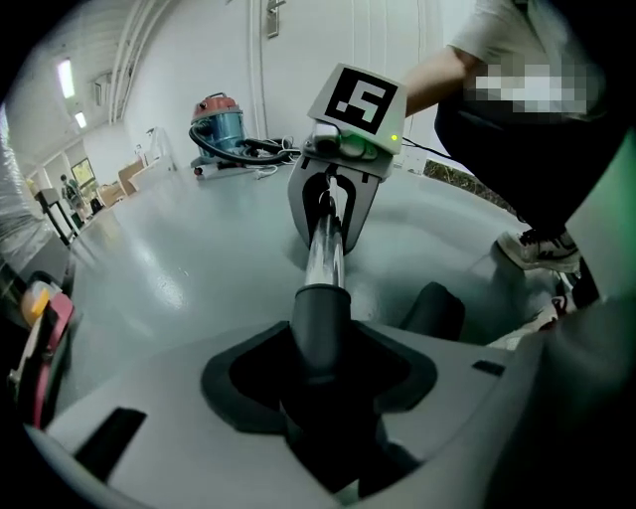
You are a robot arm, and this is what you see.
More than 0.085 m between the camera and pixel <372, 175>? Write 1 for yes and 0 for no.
1

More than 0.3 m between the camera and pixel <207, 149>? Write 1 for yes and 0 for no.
1

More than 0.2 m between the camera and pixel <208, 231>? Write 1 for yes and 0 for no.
1

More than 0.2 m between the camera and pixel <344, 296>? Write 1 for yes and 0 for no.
0

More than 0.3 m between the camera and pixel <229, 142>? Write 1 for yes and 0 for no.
1

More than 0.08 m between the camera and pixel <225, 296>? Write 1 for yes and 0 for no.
1

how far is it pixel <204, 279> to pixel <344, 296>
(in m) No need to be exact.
0.22 m

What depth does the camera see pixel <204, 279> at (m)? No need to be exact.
0.20 m

